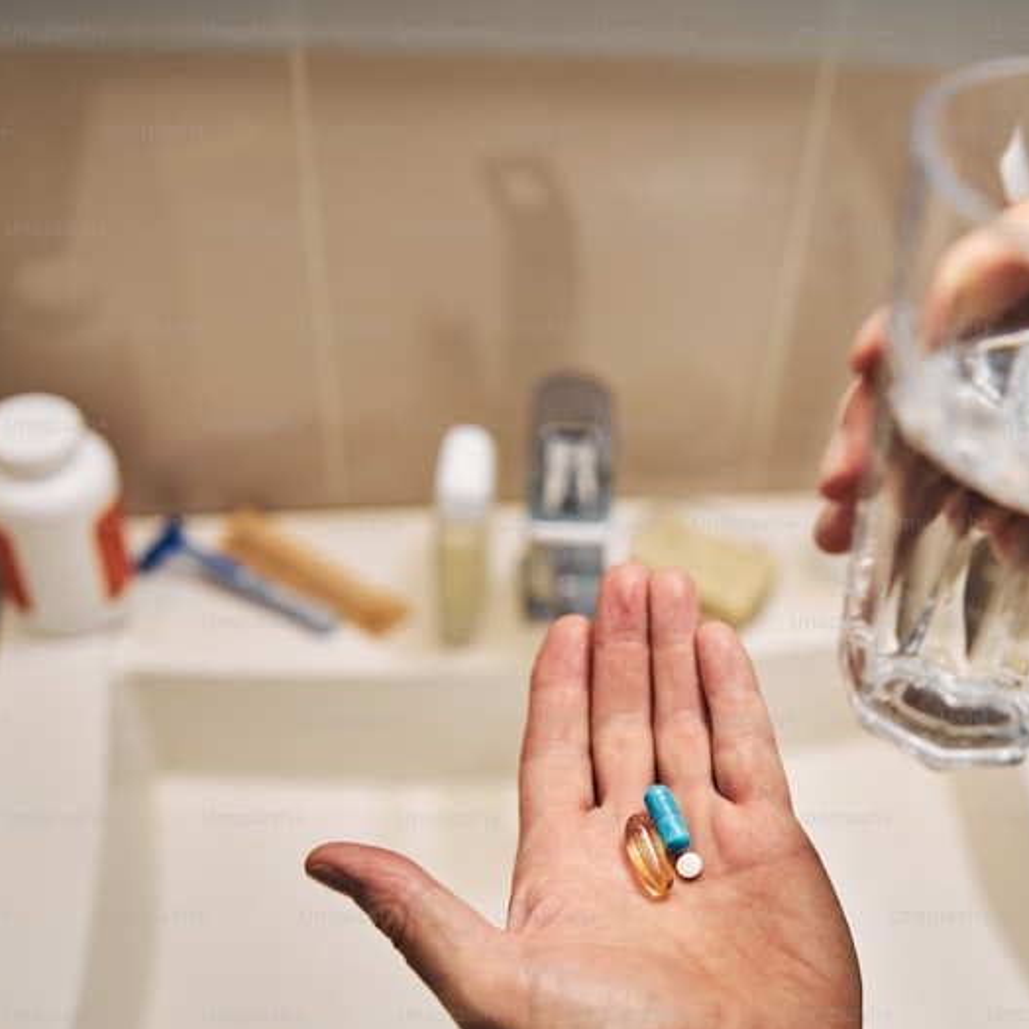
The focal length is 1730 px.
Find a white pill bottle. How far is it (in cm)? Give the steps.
Pixel: (52, 513)
Edge pixels: (20, 395), (83, 631)
Size in pixels = sqrt((83 - 20)**2 + (631 - 395)**2) = 244 px
Real size ~ 8.5 cm
Depth = focal length * real size / size in pixels = 1730 * 8.5 / 244 = 60.3 cm
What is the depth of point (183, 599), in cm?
66.4
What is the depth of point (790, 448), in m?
0.729
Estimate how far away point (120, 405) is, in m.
0.642
